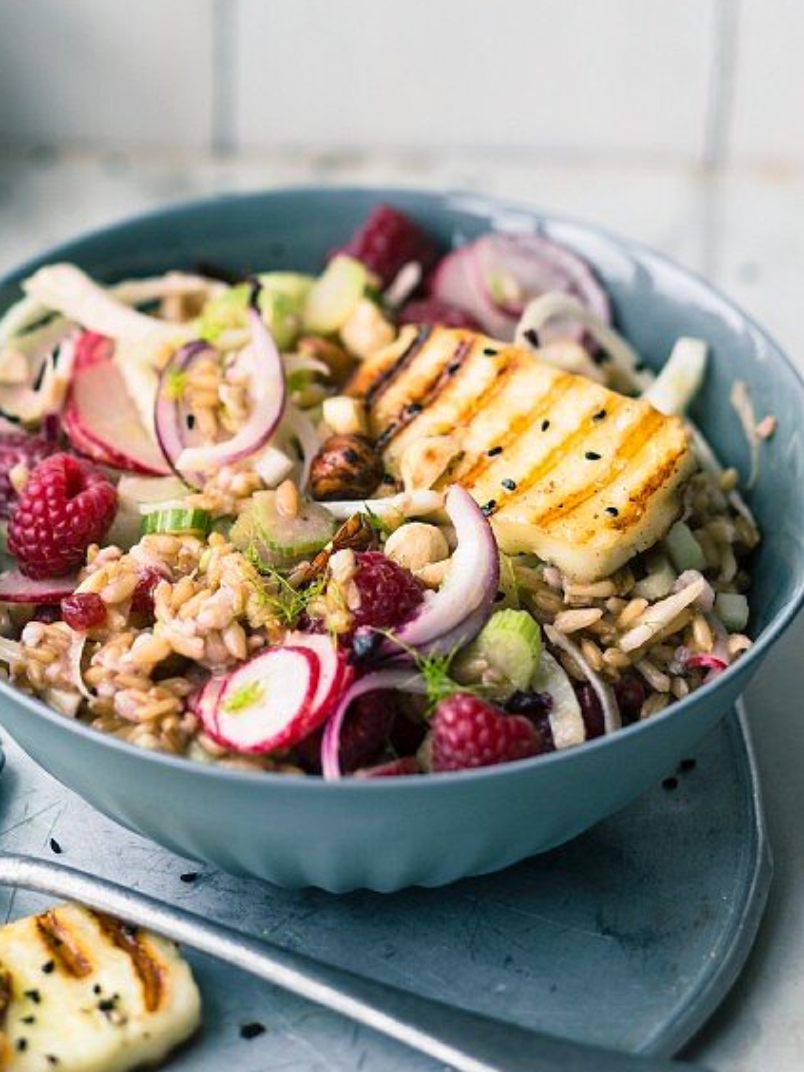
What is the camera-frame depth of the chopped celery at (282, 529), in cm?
67.1
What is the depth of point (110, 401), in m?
0.717
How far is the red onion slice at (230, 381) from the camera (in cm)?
70.0
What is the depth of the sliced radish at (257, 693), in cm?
62.9
